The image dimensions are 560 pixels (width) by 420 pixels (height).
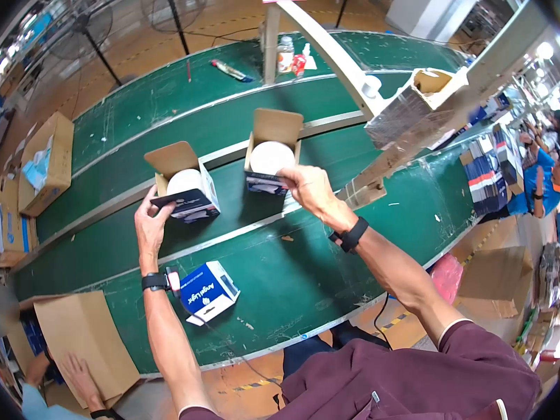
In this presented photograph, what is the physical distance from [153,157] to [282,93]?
22.73 inches

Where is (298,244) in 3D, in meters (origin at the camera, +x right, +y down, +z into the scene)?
(0.057, 0.108, 0.669)

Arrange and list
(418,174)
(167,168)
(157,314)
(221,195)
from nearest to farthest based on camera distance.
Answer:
(157,314)
(167,168)
(221,195)
(418,174)

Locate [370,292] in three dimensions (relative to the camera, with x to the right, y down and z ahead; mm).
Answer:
(312, 283, 655)

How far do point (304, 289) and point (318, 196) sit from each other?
37.2 centimetres

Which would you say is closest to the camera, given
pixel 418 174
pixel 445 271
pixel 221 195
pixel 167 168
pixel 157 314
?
pixel 157 314

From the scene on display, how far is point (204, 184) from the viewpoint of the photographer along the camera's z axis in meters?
0.555

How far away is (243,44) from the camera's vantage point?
0.826 metres

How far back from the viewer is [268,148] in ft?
1.900

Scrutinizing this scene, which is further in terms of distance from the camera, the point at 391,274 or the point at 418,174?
the point at 418,174

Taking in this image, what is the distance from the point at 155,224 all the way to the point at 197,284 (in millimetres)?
188

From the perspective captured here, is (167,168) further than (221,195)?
No

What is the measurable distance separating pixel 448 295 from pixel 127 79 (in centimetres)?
321.4

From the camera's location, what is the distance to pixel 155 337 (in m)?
0.289

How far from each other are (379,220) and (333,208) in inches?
16.34

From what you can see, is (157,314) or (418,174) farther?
(418,174)

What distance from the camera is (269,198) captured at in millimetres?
680

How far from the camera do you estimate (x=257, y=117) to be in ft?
1.544

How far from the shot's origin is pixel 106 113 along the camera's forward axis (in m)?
0.718

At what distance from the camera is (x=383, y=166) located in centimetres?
33.1

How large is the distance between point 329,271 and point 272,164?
37.7 cm

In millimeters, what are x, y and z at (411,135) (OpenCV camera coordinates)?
(165, -92, 221)

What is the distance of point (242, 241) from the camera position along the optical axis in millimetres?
655
